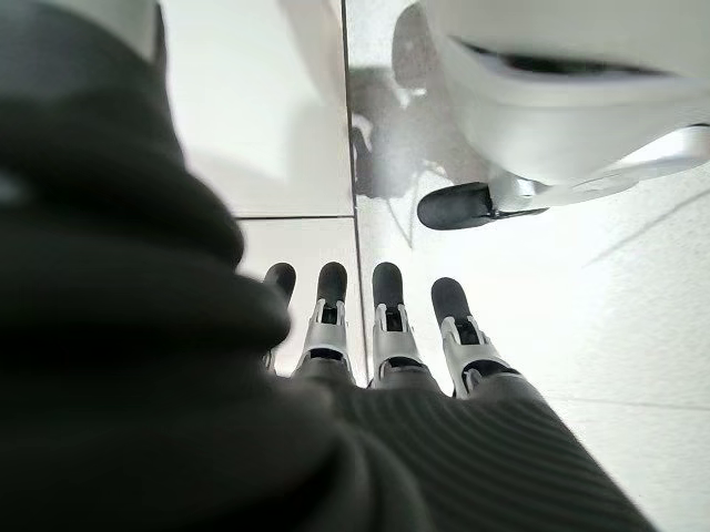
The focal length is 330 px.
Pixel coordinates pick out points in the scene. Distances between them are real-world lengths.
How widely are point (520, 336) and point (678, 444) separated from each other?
252mm

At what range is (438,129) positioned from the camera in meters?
0.53

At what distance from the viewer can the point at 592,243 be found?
48.1 cm

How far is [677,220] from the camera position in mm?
431

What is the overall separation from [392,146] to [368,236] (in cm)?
15.6

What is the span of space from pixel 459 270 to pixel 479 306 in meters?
0.07

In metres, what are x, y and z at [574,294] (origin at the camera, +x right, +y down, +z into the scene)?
(0.375, 0.037, 0.501)

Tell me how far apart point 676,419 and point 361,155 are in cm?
61.3

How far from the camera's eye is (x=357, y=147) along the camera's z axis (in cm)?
57.2

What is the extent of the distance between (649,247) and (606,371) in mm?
193

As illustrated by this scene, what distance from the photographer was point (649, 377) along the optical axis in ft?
1.54

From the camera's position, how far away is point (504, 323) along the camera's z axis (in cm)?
54.3

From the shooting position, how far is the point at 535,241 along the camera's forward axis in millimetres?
508

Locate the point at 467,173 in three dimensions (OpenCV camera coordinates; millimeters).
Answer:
(223, -154, 523)

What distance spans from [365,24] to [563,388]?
67.5 cm

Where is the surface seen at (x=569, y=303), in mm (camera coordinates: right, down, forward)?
(372, 51, 505)

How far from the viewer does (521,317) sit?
20.95 inches

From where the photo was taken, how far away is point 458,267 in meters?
0.55
